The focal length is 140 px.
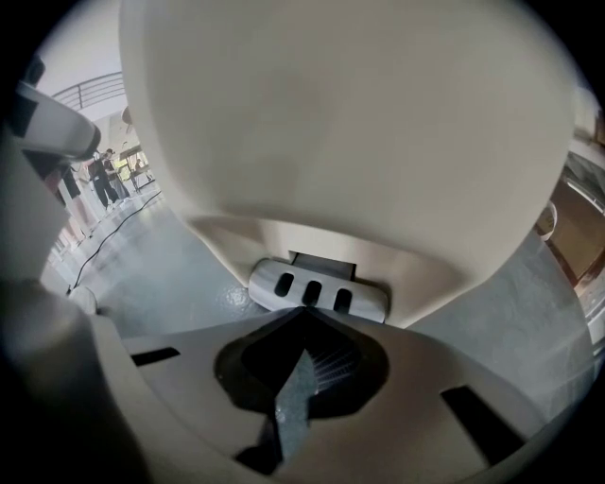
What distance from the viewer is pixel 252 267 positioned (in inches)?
5.75

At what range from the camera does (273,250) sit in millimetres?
143

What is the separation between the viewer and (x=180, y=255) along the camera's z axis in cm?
18.9

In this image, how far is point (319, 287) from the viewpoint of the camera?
13.1 cm

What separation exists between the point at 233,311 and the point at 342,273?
0.131m

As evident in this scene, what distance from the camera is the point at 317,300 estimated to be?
0.413ft

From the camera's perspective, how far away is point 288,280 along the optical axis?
13.6 centimetres

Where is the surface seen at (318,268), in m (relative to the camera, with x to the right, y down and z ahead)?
(0.015, 0.031, 0.144)

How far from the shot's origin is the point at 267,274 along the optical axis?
13.8cm

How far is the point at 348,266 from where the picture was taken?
0.139 m

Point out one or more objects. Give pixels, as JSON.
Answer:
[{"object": "grey three-slot foot pedal", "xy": [319, 289]}]

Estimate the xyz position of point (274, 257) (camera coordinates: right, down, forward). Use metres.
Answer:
(-0.030, 0.019, 0.145)
